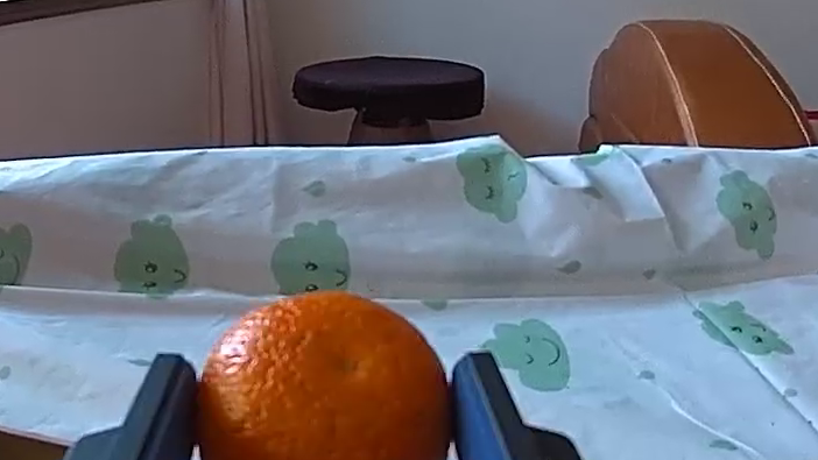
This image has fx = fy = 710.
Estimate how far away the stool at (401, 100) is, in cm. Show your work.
Physical span ≈ 56.3 cm
Endpoints: (295, 100), (484, 100)
Span in pixels = 484 - 295 = 189 px
Distance from the camera = focal length × physical span / span in pixels = 710 × 56.3 / 189 = 211.5 cm
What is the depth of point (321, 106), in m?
2.103
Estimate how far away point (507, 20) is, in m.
2.401
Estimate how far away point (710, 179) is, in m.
0.426
